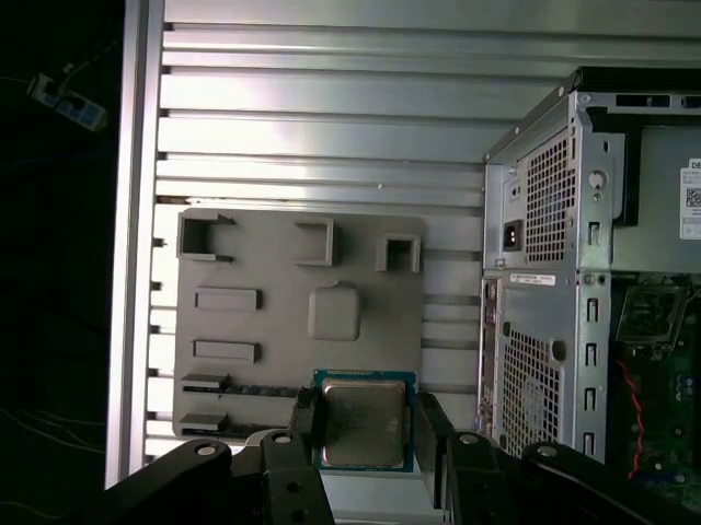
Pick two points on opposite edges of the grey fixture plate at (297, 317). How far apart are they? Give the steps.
Actual span ≈ 21.9 cm
Edges: (175, 322), (421, 329)
Span in pixels = √((421 - 175)² + (329 - 322)²) = 246 px
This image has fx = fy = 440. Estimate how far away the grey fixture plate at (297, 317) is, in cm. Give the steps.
Depth = focal length × actual span / span in pixels = 440 × 21.9 / 246 = 39.2 cm
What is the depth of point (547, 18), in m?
0.381
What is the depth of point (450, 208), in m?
0.385
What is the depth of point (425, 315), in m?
0.387
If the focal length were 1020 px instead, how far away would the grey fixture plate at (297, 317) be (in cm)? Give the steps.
Depth = focal length × actual span / span in pixels = 1020 × 21.9 / 246 = 90.8 cm
